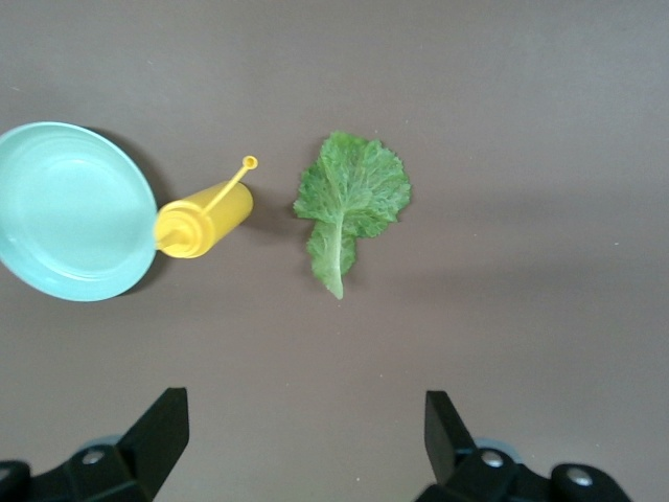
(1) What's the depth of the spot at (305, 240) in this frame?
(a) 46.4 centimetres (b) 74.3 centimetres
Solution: (a) 46.4 centimetres
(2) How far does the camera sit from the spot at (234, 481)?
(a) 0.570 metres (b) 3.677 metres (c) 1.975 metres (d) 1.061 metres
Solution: (a) 0.570 metres
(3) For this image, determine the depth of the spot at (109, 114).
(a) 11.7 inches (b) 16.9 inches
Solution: (b) 16.9 inches
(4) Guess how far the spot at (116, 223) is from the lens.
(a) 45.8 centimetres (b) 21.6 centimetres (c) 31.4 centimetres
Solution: (a) 45.8 centimetres
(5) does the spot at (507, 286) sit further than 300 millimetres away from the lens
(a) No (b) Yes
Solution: (b) Yes
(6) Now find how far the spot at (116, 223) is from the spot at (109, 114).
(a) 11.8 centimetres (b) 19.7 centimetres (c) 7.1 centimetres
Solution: (a) 11.8 centimetres
